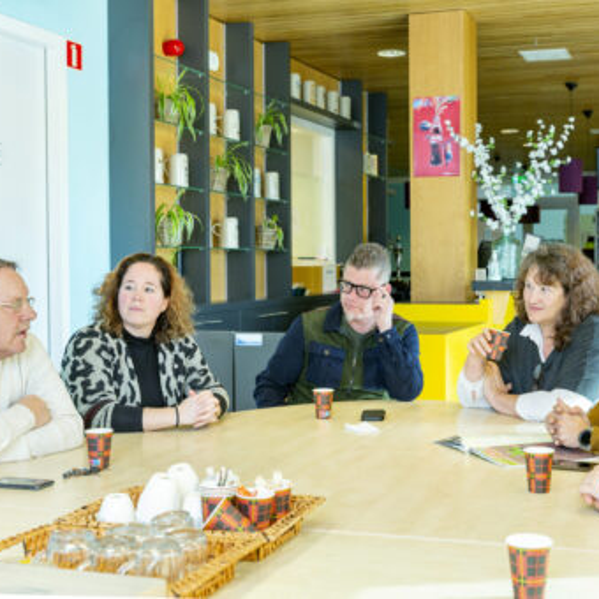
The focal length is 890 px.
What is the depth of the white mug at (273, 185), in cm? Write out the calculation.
Endpoints: (272, 171), (272, 200)
Actual span ~ 21.5 cm
Span in pixels = 200 - 171 = 29 px
Distance = focal length * actual span / span in pixels = 890 * 21.5 / 29 = 659.8 cm
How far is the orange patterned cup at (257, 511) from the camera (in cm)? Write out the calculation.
Endpoints: (256, 491), (256, 529)
Actual span ~ 6.7 cm
Span in pixels = 529 - 491 = 38 px
Distance = focal length * actual span / span in pixels = 890 * 6.7 / 38 = 156.9 cm
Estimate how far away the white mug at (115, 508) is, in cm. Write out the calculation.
Endpoints: (95, 515), (135, 515)
Actual span ~ 7.0 cm
Span in pixels = 135 - 95 = 40 px
Distance = focal length * actual span / span in pixels = 890 * 7.0 / 40 = 155.8 cm
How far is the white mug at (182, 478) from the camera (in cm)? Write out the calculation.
Endpoints: (175, 463), (195, 492)
Actual span ~ 6.8 cm
Span in pixels = sqrt((195 - 175)**2 + (492 - 463)**2) = 35 px
Distance = focal length * actual span / span in pixels = 890 * 6.8 / 35 = 172.9 cm
